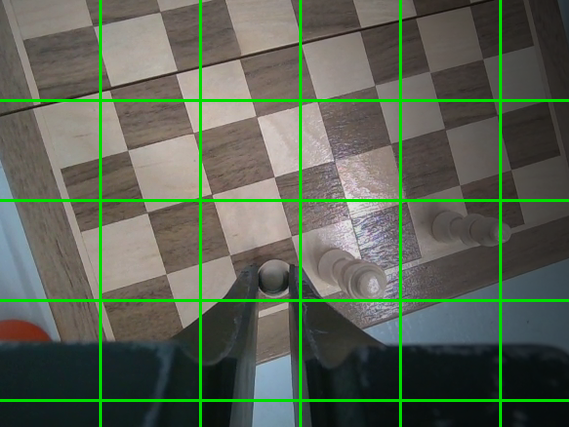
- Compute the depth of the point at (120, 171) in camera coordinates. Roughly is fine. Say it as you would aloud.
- seventeen centimetres
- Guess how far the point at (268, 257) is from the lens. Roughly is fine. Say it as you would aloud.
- eighteen centimetres
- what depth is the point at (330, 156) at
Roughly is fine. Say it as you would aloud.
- nineteen centimetres
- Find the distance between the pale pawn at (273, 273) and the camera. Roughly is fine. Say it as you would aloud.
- fifteen centimetres
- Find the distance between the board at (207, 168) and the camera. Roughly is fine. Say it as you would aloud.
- eighteen centimetres
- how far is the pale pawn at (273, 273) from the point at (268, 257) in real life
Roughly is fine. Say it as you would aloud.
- three centimetres
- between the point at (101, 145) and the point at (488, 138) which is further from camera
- the point at (488, 138)
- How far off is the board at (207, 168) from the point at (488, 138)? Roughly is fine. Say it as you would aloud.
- fourteen centimetres
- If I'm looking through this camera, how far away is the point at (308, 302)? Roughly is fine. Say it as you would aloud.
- ten centimetres
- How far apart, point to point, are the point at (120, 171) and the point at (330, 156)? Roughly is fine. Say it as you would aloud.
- ten centimetres
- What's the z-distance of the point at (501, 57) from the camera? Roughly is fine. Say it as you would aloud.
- twenty centimetres
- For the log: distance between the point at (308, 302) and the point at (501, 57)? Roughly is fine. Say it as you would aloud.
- eighteen centimetres
